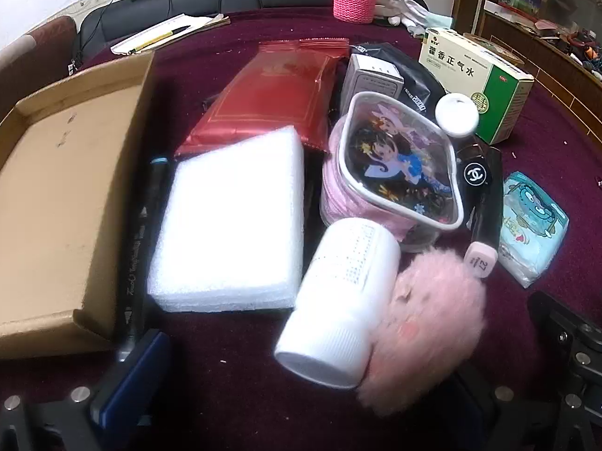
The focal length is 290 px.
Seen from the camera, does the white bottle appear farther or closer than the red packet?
closer

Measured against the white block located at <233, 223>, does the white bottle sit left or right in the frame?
right

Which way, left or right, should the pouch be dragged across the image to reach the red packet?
left

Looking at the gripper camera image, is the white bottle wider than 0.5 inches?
Yes

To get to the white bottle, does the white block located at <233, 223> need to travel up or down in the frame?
down

